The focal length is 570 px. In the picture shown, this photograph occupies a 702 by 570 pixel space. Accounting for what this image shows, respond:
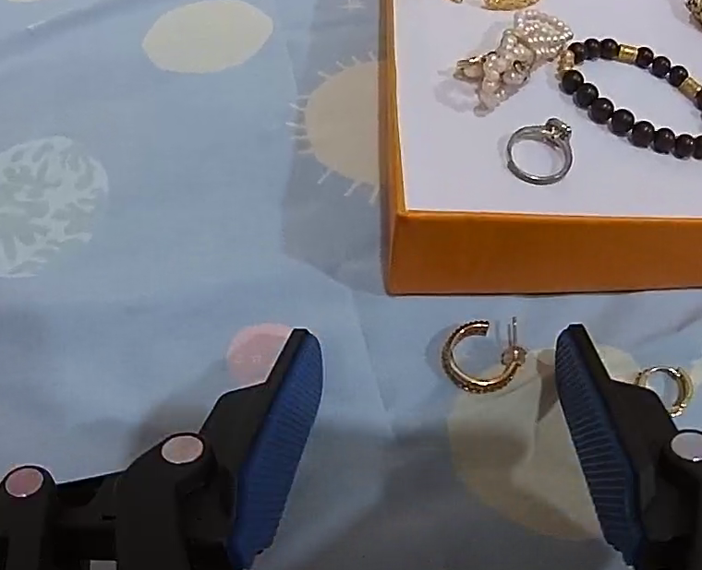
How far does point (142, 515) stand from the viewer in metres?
0.070

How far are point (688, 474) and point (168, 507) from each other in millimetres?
72

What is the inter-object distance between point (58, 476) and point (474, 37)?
0.640ft

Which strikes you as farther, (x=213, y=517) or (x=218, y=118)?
(x=218, y=118)

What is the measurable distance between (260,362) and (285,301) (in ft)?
0.055

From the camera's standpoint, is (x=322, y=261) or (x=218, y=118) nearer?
(x=322, y=261)

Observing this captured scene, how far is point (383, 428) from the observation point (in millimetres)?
122

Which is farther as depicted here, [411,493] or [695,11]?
[695,11]

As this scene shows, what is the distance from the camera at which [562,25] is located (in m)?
0.191

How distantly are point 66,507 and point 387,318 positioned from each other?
84 millimetres

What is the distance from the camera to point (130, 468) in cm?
7.9

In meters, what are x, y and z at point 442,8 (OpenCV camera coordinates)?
(0.034, -0.108, 0.202)

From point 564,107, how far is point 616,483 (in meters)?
0.138

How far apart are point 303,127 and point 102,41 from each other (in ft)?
0.312

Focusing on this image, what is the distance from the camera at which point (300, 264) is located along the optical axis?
0.469 ft

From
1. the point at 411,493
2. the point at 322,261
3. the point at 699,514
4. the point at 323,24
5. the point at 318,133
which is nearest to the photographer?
the point at 699,514

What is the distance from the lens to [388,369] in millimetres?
129

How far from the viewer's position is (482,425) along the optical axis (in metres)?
0.122

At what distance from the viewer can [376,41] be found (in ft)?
0.625

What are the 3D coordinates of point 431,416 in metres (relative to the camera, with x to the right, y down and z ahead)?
(0.017, 0.030, 0.123)

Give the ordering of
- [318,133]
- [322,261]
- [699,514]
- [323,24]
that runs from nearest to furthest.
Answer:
[699,514]
[322,261]
[318,133]
[323,24]

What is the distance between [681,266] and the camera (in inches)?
4.97

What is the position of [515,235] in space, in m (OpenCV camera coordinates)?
(0.034, -0.010, 0.115)
